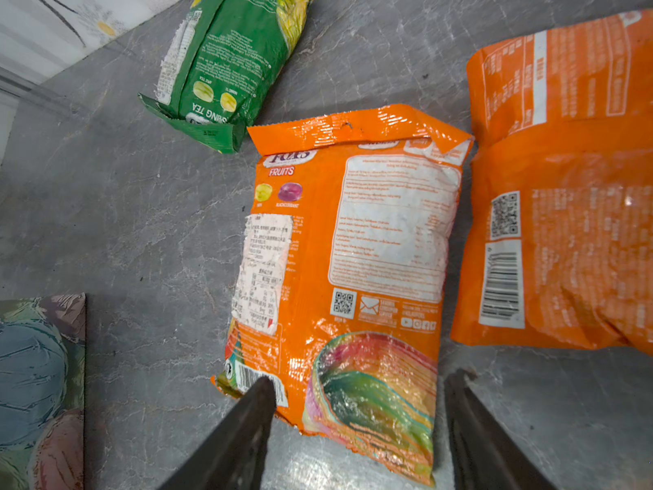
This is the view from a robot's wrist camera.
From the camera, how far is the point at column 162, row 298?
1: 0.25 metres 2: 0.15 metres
1
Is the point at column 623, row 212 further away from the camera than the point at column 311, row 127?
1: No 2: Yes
1
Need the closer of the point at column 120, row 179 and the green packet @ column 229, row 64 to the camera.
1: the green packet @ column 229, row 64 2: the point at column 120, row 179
1
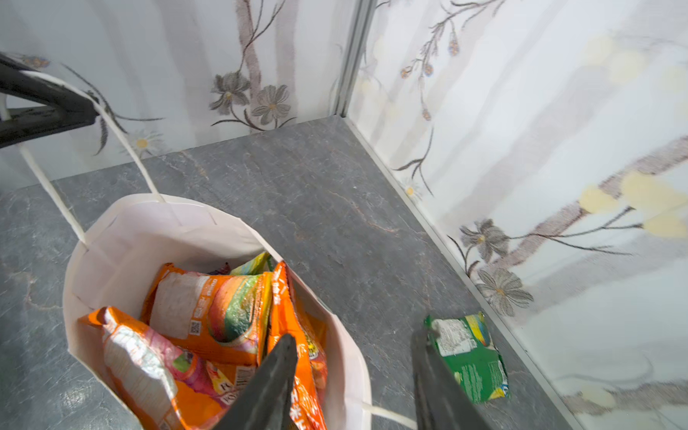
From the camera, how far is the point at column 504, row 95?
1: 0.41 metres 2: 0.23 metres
1
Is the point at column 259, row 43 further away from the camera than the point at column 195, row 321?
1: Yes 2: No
1
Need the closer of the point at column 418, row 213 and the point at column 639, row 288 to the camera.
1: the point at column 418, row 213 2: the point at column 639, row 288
2
